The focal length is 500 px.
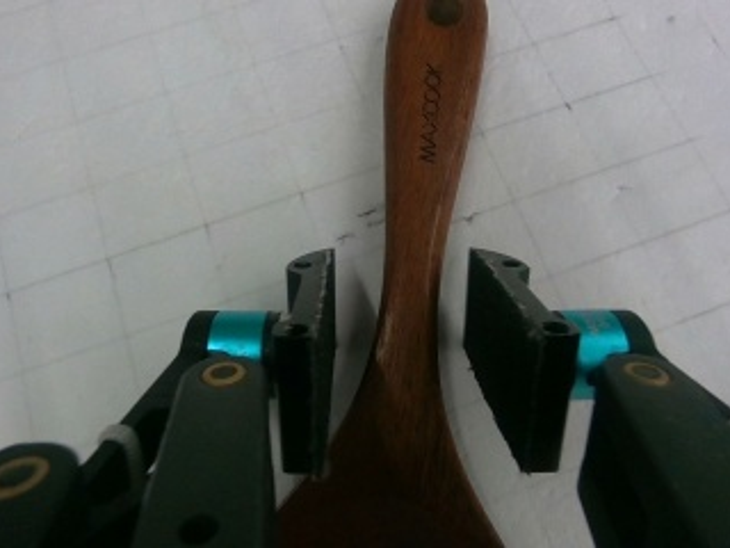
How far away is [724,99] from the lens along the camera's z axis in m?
0.12

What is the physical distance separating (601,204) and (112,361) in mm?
115

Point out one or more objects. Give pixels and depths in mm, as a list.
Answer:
- spoon [425, 172]: 95 mm

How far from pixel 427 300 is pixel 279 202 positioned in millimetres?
46

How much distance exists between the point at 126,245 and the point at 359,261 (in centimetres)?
5.4

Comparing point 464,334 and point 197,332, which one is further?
point 464,334

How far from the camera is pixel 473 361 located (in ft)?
0.30

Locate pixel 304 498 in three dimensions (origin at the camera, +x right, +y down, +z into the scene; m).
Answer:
(-0.010, 0.036, 0.080)

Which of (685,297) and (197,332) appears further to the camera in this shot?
(685,297)

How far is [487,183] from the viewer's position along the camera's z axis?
0.382ft

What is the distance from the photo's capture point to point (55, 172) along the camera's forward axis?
4.63 inches

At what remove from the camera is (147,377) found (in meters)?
0.10

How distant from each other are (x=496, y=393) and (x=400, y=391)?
0.02 m

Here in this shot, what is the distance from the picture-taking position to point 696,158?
0.388ft

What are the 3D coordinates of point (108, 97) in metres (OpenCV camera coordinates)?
(-0.065, -0.045, 0.123)

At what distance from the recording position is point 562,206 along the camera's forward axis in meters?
0.12

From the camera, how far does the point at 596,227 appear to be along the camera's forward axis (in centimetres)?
11.4

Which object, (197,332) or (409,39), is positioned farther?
(409,39)
